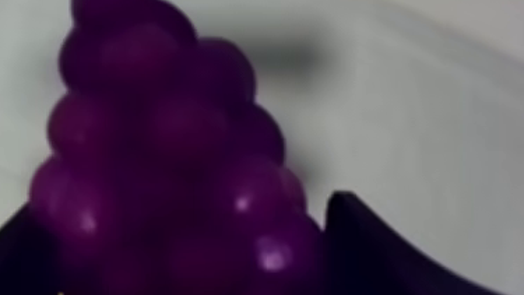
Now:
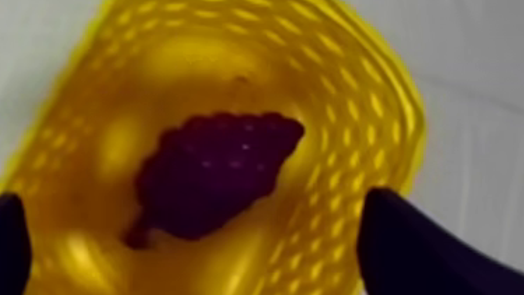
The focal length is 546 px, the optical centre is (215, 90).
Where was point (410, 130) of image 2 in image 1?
out of view
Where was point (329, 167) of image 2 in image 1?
out of view
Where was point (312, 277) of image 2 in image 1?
out of view
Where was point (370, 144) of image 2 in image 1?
out of view
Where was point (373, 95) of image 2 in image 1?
out of view
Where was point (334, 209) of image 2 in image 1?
out of view
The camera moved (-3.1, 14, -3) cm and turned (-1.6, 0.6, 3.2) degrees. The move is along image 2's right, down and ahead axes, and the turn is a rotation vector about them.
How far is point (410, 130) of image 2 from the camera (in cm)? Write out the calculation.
Same point in image 1: out of view, so can't triangulate
Depth by eye ~ 26.4 cm
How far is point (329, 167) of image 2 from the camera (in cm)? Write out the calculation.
Same point in image 1: out of view, so can't triangulate
Depth by eye ~ 32.4 cm
